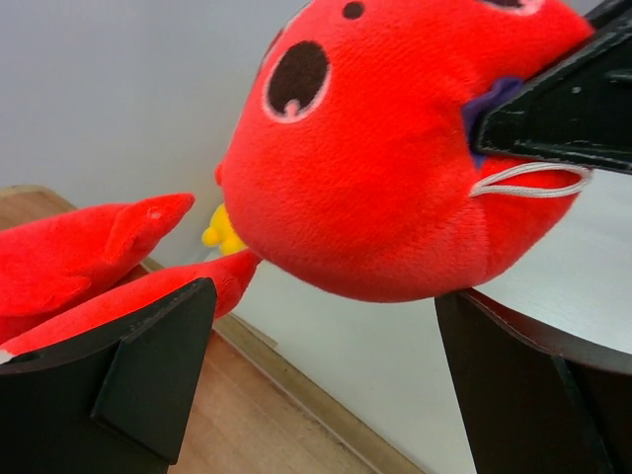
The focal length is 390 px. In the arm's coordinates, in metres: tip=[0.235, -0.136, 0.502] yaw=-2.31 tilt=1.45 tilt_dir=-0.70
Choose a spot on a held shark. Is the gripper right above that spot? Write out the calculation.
Held shark: at (385, 168)
Going straight down, the gripper lands at: (323, 287)
Offset right in the image ≈ 0.034 m
Offset up in the image ≈ 0.005 m
Image right, in the arm's axes = (cos(yaw), sin(yaw)) = (cos(-2.31), sin(-2.31)) = (-0.674, -0.739)
Image up, in the arm's axes = (-sin(yaw), cos(yaw)) = (0.739, -0.674)
Move = offset right · image right + offset up · image up = 0.034 · (-0.674, -0.739) + 0.005 · (0.739, -0.674) = (-0.019, -0.028) m
New position = tip + move = (0.235, -0.136) + (-0.019, -0.028) = (0.216, -0.164) m
Distance to move = √((-0.019)² + (-0.028)²) = 0.034 m
Lined up (within 0.02 m)? 0.034 ≥ 0.02, so no
